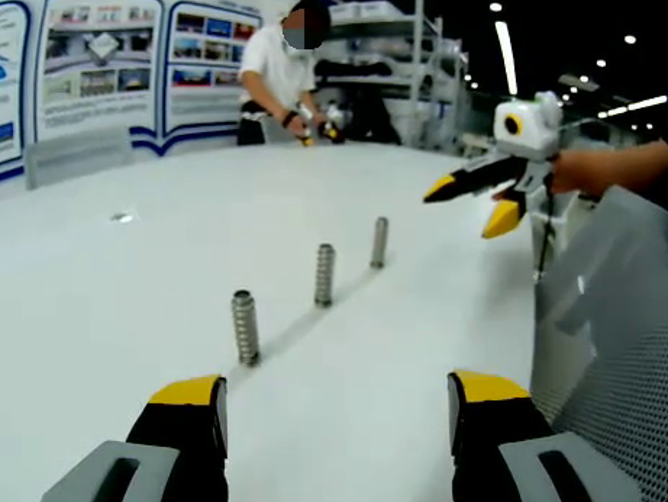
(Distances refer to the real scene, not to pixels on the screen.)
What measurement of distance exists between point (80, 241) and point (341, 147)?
4.111ft

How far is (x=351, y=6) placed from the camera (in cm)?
209.5

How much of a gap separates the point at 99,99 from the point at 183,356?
2.173m

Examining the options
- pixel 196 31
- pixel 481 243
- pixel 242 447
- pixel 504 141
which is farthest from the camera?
pixel 196 31

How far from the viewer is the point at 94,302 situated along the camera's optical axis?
0.769ft

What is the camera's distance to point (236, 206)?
521 millimetres

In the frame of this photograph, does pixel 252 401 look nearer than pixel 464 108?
Yes

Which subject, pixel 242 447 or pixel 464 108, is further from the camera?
pixel 464 108

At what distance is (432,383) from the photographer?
0.200 meters

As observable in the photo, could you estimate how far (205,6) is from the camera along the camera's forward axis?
1708mm

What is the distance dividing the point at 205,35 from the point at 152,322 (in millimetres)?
2552

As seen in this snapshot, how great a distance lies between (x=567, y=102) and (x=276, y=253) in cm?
485.3

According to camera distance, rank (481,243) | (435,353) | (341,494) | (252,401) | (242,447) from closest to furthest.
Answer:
(341,494) < (242,447) < (252,401) < (435,353) < (481,243)

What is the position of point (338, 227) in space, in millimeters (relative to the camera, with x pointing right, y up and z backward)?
(7, 36, -461)

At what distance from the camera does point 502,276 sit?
34.9 centimetres

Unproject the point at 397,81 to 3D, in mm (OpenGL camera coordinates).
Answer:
(493, 1282, -2059)

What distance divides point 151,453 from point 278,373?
0.491 ft

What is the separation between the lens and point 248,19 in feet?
6.826

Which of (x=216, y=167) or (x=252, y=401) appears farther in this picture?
(x=216, y=167)

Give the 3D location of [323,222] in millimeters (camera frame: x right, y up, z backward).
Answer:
(-16, 44, -477)

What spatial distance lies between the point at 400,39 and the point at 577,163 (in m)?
2.897

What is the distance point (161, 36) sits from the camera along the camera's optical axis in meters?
1.569

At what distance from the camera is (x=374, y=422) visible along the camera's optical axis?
16.9 cm
